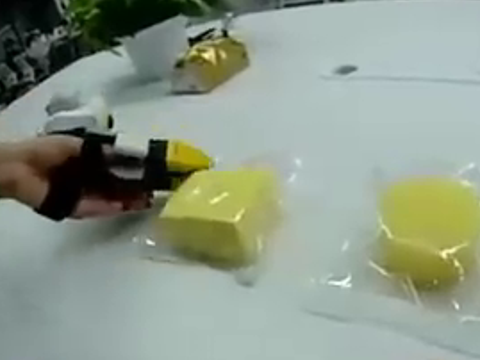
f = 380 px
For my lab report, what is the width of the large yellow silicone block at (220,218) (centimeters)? 10.1
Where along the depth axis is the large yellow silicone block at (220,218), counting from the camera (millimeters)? 291
